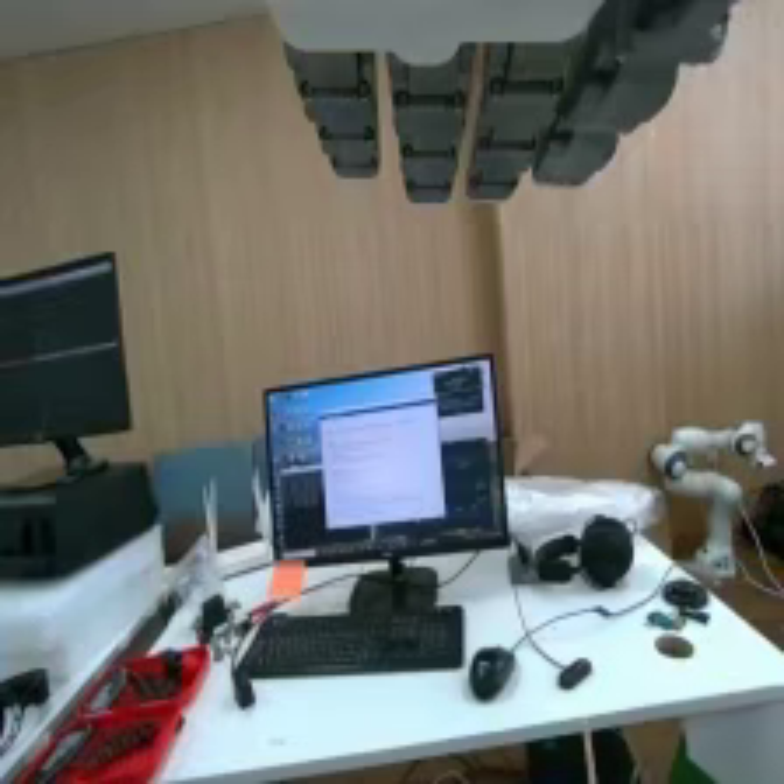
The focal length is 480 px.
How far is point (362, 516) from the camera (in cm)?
107.4
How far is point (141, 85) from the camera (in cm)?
255.7
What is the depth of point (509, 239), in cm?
244.1
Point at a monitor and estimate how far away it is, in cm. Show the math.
Location: (393, 467)
Endpoints: (270, 493), (500, 475)
Span in the image = √((500 - 270)² + (493 - 475)²) = 231 px
Real span ≈ 52.2 cm
Distance from the camera = focal length × real span / span in the image = 480 × 52.2 / 231 = 108.5 cm
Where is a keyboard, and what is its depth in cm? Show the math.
Location: (288, 645)
Endpoints: (249, 650), (462, 637)
Span in the image = √((462 - 249)² + (650 - 637)²) = 213 px
Real span ≈ 42.4 cm
Distance from the camera = focal length × real span / span in the image = 480 × 42.4 / 213 = 95.5 cm
